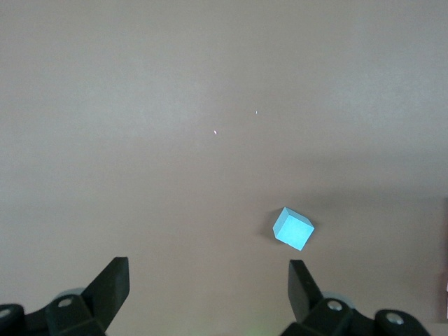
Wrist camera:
What is the depth value of the light blue cube seen at (292, 229)? 22.7 inches
What would you say the width of the light blue cube seen at (292, 229) is? 3.2 inches
